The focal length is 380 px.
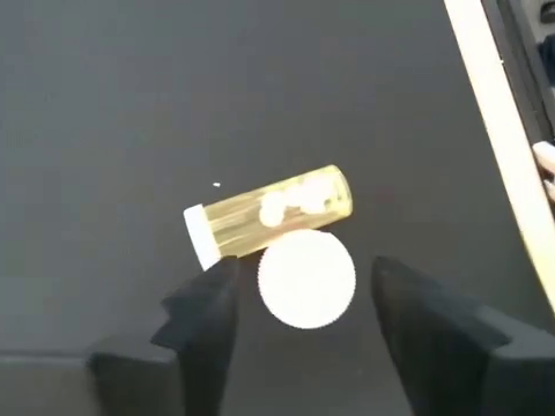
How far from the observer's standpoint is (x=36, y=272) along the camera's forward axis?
0.148m

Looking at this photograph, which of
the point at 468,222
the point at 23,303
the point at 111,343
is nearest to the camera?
the point at 111,343

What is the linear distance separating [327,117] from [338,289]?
0.301ft

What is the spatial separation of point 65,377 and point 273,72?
154 mm

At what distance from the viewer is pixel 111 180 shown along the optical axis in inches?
6.10

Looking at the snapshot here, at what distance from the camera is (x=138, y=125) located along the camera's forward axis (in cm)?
15.8

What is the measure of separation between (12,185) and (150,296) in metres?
0.073

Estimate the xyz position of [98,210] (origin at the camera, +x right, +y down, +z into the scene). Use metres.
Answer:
(-0.074, 0.001, 0.153)

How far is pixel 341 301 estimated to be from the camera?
101 millimetres

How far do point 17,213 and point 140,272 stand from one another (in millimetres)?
56

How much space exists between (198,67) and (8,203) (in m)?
0.097

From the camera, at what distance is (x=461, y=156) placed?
17.4cm

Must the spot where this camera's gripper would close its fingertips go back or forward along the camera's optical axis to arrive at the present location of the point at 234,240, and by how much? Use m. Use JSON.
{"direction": "forward", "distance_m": 0.033}

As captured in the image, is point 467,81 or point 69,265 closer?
point 69,265

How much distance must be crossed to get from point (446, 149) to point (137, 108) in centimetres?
13.9

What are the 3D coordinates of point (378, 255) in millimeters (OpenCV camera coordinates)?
(44, 21, 164)

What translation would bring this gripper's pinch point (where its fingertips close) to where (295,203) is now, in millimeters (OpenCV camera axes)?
(0, -22, 39)

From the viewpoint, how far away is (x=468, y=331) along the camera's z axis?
2.49 inches

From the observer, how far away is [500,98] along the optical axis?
7.03 inches

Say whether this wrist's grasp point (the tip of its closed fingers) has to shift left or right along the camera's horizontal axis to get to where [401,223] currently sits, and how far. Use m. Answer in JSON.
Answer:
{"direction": "right", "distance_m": 0.048}

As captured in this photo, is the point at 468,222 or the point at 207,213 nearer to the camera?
the point at 207,213

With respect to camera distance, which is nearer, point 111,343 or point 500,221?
point 111,343

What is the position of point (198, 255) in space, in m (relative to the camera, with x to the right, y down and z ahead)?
(-0.032, 0.020, 0.152)

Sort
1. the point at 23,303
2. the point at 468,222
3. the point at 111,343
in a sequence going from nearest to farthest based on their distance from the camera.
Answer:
the point at 111,343
the point at 23,303
the point at 468,222

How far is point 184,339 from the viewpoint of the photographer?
6.2 cm

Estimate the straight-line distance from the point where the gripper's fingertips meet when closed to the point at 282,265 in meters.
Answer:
0.011

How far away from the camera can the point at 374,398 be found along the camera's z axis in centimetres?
15.8
